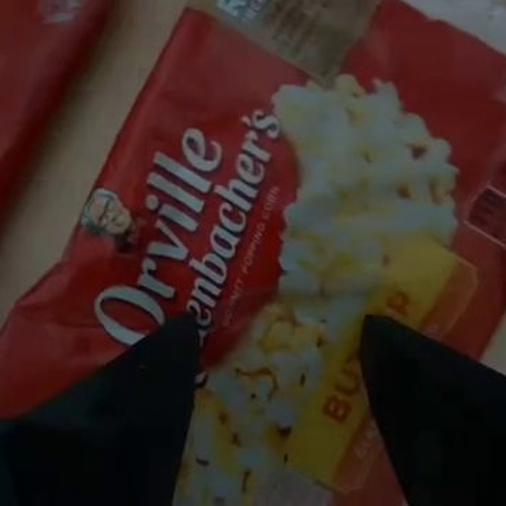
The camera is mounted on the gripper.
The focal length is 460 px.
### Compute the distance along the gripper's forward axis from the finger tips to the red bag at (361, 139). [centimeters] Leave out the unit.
1.1

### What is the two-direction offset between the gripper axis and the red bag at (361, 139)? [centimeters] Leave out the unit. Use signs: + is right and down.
+1.8, -4.5

